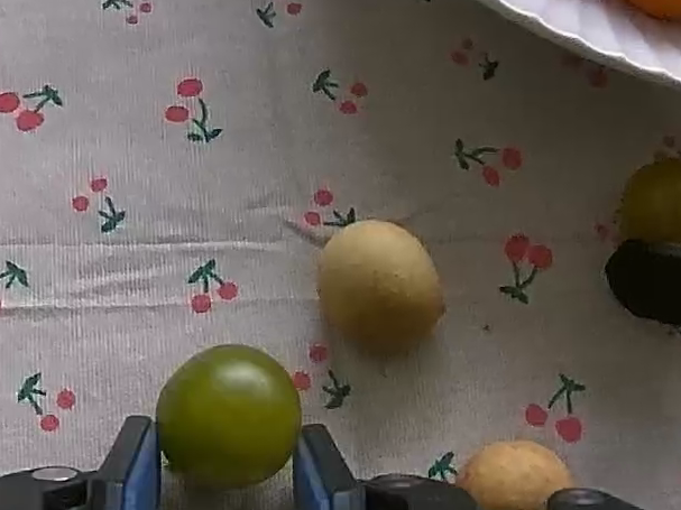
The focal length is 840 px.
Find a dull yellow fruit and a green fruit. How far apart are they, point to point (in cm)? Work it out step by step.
Dull yellow fruit: pixel (376, 274), depth ~ 16.7 cm
Green fruit: pixel (227, 410), depth ~ 14.5 cm
Offset in the image plane ~ 3.8 cm
Depth offset = 16.7 - 14.5 = 2.2 cm
Total distance = sqrt(offset in the image plane**2 + depth offset**2) = sqrt(3.8**2 + 2.2**2) = 4.4 cm
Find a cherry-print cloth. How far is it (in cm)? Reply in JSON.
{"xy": [27, 66], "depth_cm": 20.9}
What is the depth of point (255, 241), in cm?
19.1
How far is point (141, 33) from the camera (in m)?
0.21
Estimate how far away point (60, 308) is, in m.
0.18
